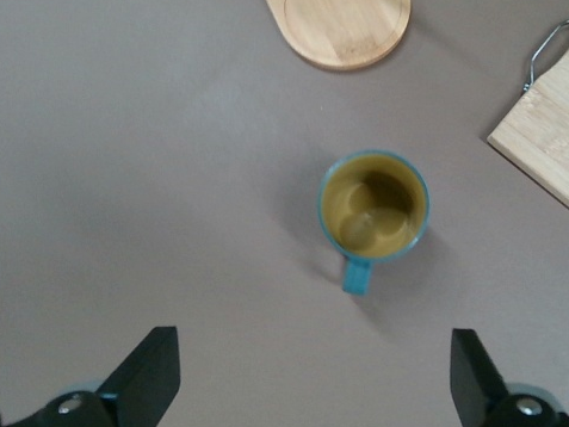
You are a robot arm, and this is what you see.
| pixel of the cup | <373, 204> |
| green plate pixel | no green plate visible |
